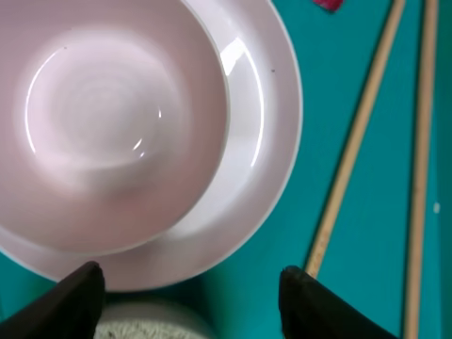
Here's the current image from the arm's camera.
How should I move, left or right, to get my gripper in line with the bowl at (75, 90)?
left

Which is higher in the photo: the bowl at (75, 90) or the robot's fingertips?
The bowl at (75, 90)

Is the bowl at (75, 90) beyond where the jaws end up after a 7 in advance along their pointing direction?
No

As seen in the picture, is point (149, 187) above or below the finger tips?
Above

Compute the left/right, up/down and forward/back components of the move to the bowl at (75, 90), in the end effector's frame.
Left by 2.4 in, up by 1.5 in, forward by 3.7 in

